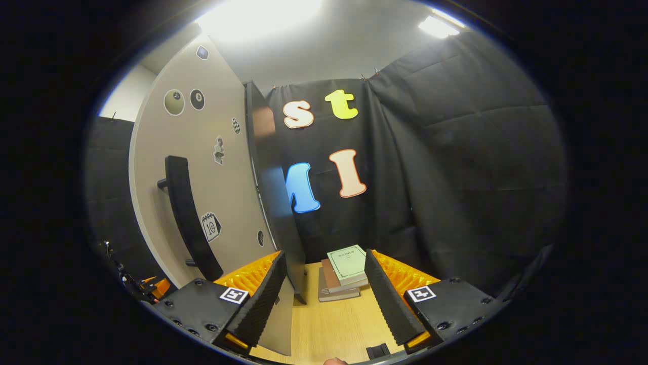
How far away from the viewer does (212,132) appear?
0.221m

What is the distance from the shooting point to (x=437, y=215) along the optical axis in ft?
2.073

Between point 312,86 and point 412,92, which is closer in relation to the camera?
point 412,92

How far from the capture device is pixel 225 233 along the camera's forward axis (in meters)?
0.210

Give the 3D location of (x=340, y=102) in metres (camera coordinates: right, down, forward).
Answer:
(0.103, -0.629, 0.942)

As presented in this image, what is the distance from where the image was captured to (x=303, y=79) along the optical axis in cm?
95.0

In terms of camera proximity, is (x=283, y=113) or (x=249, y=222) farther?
(x=283, y=113)

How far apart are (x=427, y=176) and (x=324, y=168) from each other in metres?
0.551

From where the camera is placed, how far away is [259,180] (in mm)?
405

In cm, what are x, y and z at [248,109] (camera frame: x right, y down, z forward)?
(-22.6, -25.6, 39.0)

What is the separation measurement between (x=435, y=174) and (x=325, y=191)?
590 mm

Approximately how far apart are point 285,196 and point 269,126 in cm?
33.3

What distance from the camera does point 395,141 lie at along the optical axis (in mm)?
824

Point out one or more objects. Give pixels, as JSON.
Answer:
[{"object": "table", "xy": [334, 324]}]

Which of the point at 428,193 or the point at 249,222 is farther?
the point at 428,193

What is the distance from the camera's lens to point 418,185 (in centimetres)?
71.2

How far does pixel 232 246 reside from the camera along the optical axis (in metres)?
0.217

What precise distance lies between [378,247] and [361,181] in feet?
1.597
